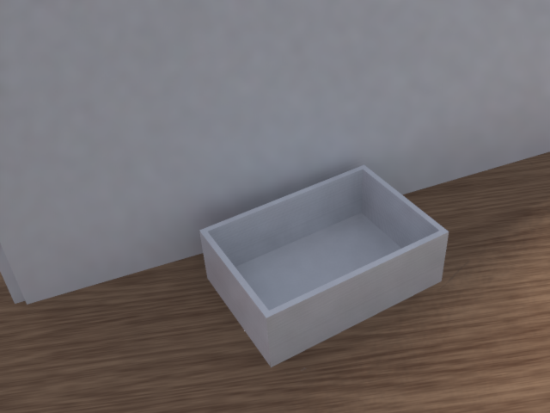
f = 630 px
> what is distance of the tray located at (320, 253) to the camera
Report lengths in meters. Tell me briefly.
Roughly 0.388 m.
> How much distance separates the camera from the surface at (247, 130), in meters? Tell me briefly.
Roughly 0.359 m.
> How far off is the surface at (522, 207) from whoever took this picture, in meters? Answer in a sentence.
I'd estimate 0.417 m.
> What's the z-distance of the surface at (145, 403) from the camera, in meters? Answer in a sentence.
I'd estimate 0.314 m.
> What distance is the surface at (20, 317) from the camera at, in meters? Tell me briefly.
Depth: 0.365 m.
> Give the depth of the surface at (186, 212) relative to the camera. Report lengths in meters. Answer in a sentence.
It's about 0.376 m away.
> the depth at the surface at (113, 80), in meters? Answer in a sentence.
It's roughly 0.314 m from the lens.
